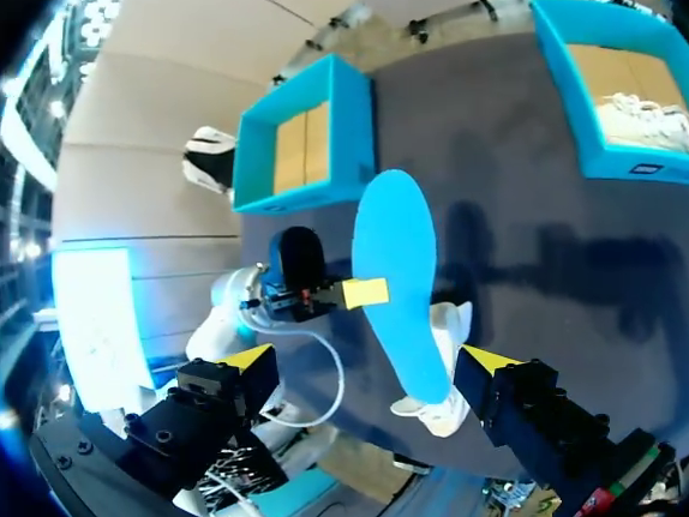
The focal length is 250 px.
farther from camera: the insole near x=399, y=276 or the spot at pixel x=451, y=270? Tell me briefly. The spot at pixel x=451, y=270, I'd say.
What's the camera's distance to the shoe near x=448, y=410? In cm, please. No need to be exact. Tell me briefly. Approximately 33 centimeters.
Along the viewing direction, how far away is the spot at pixel x=323, y=468? In cm, please. No need to be exact. Tell me briefly. About 199 centimeters.
Work out how far the spot at pixel x=214, y=199 is from the camera's viewpoint. In cm, please. No need to be exact. Answer in a sentence. Its depth is about 183 centimeters.
Quick check: how far is the spot at pixel x=323, y=468 from the shoe near x=448, y=410? In cm, please. No need to be exact. Tell me briefly. Best guess: 261 centimeters.
Which is closer: the spot at pixel x=193, y=210, the spot at pixel x=250, y=115? Answer in a sentence. The closer one is the spot at pixel x=250, y=115.
how far is the insole near x=399, y=276 from the spot at pixel x=214, y=199 in real life
In cm, please. No need to be exact. Answer in a sentence. It comes to 202 centimeters.
please estimate depth for the spot at pixel x=269, y=90
In cm, please. No need to be exact. Tell me briefly. Roughly 201 centimeters from the viewpoint.
